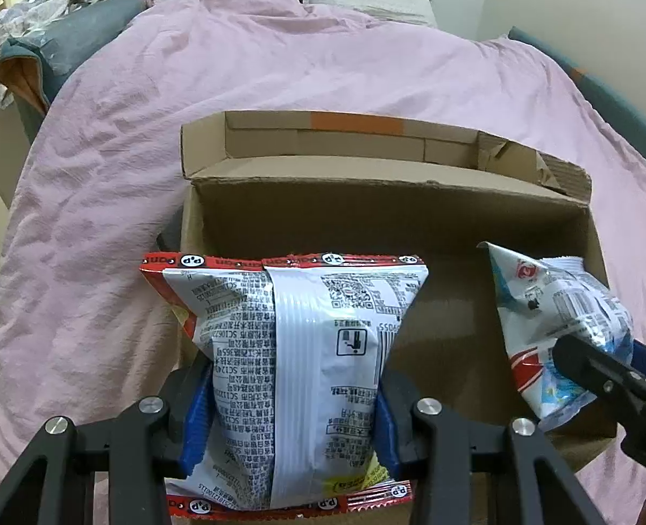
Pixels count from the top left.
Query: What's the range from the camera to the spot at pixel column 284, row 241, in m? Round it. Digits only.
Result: 0.22
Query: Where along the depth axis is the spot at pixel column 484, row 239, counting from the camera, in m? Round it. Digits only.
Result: 0.24
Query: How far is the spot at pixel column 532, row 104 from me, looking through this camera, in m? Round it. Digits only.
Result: 0.68
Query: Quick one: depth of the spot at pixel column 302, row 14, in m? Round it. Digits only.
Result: 0.72
